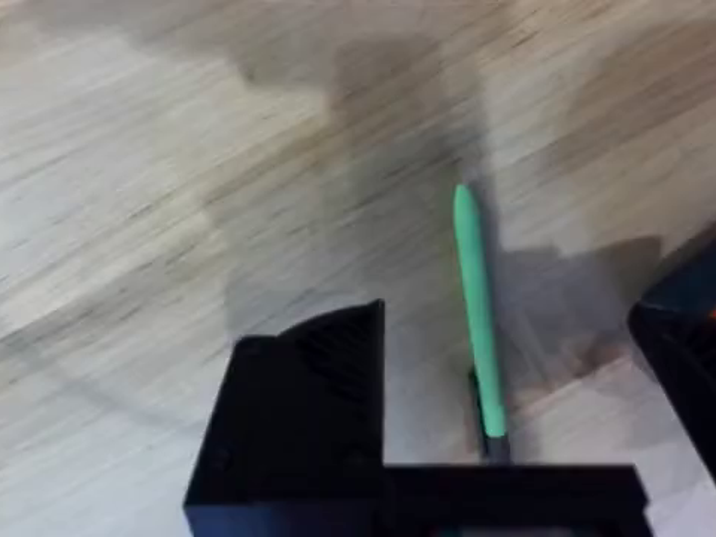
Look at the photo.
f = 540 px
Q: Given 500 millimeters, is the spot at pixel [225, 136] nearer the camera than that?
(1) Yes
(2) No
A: (1)
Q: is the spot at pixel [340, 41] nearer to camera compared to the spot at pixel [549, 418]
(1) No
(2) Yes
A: (2)
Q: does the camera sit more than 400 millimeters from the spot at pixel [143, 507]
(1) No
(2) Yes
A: (1)
